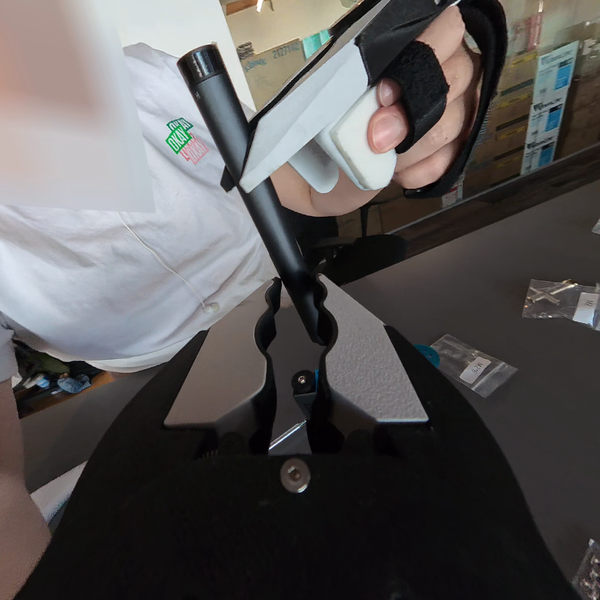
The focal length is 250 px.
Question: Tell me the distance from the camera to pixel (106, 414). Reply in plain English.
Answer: The photo places pixel (106, 414) at a depth of 0.316 meters.

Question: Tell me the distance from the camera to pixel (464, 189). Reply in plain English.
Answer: The camera sees pixel (464, 189) at a depth of 2.681 meters.

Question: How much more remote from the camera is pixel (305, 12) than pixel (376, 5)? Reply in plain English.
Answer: The front-to-back separation from pixel (376, 5) back to pixel (305, 12) is 3.745 meters.

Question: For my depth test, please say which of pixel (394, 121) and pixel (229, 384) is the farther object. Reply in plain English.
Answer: Of pixel (394, 121) and pixel (229, 384), the one sitting further away is pixel (394, 121).

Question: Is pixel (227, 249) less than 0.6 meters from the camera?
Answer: yes

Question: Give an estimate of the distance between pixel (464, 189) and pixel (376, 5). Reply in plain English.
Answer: The distance from pixel (464, 189) to pixel (376, 5) is 3.270 meters.

